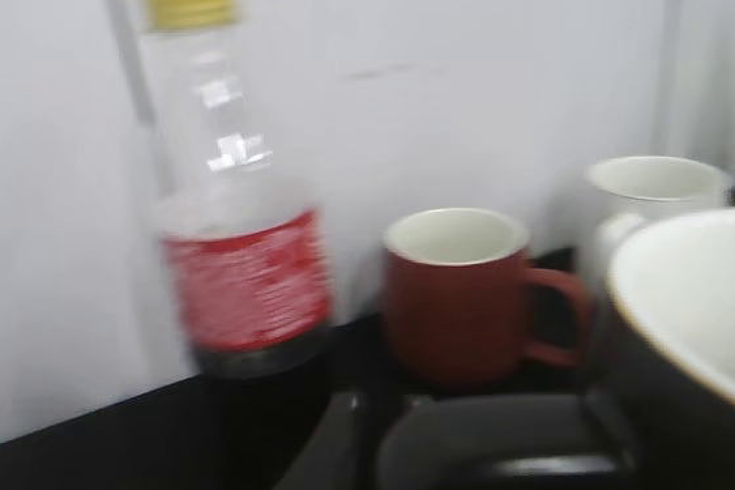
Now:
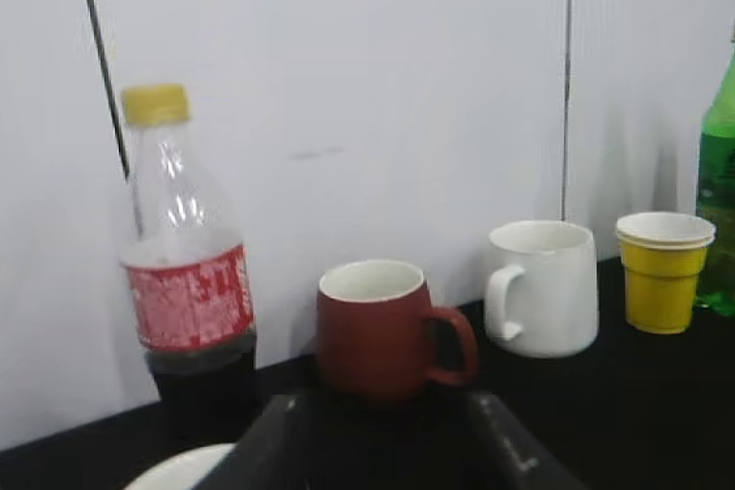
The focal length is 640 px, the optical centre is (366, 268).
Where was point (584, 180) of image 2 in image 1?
[686, 103]
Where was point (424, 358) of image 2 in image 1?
[518, 330]
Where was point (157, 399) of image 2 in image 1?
[190, 375]
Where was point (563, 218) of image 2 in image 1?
[658, 150]
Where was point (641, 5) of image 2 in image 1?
out of view
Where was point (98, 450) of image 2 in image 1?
[124, 444]
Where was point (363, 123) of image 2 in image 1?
[437, 31]
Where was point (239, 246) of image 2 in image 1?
[311, 207]
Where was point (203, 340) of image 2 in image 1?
[270, 334]
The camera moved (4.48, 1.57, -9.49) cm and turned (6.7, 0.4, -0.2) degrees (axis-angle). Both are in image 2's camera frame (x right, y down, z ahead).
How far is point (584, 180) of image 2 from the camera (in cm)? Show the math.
In image 1: (686, 103)
Lens distortion: small
With the camera's turn undone = (686, 103) rotated by (-6.7, -0.4, 0.2) degrees = (674, 182)
Parallax in x = 674 - 584 = 90 px
Pixels from centre = 674 - 366 = 308 px
Depth = (focal length · move right - pixels from centre · move ahead) / parallax = (640 · 4.48 - 308 · (-9.49)) / 90 = (2867.2 - (-2922.92)) / 90 = 5790.12 / 90 = 64.3 cm
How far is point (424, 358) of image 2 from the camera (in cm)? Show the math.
In image 1: (518, 330)
Lens distortion: small
With the camera's turn undone = (518, 330) rotated by (-6.7, -0.4, 0.2) degrees = (516, 407)
Parallax in x = 516 - 424 = 92 px
Pixels from centre = 516 - 366 = 150 px
Depth = (focal length · move right - pixels from centre · move ahead) / parallax = (640 · 4.48 - 150 · (-9.49)) / 92 = (2867.2 - (-1423.5)) / 92 = 4290.7 / 92 = 46.6 cm
